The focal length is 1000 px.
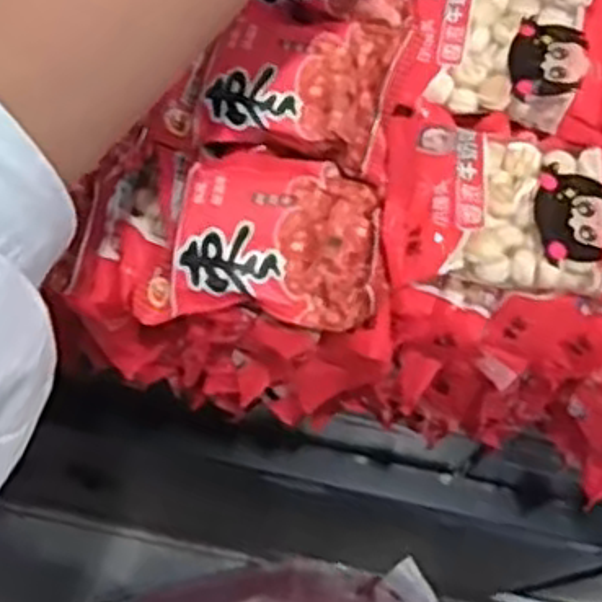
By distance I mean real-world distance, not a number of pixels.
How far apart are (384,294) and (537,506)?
1.218ft

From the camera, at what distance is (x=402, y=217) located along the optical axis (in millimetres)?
391

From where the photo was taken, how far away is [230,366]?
0.45 metres

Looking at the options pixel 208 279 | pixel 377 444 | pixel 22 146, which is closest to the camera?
pixel 22 146

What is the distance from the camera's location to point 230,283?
38.9 centimetres

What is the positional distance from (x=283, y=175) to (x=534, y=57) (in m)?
0.12

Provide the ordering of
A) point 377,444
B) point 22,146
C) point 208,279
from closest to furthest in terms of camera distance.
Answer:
point 22,146 < point 208,279 < point 377,444

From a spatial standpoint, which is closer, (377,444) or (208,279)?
(208,279)

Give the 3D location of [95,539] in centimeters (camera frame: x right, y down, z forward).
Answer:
(-27.1, 31.4, 137.6)

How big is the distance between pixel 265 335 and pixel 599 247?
137 mm

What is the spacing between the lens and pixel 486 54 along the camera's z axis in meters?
0.43

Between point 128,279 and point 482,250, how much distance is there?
0.447 ft

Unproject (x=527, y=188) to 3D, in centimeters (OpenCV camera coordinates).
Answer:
(9.2, -4.5, 39.8)

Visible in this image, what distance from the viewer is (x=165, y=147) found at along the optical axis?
16.16 inches

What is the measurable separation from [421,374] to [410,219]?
79 mm

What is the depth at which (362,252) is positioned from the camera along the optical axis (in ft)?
1.29

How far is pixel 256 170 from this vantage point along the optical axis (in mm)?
408

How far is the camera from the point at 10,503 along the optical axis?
136.7 centimetres

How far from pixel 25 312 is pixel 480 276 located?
191 millimetres

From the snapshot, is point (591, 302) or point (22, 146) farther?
point (591, 302)

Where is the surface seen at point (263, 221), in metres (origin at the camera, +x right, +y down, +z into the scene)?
(-0.015, -0.032, 0.395)

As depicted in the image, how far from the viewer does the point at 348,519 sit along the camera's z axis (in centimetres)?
134.9
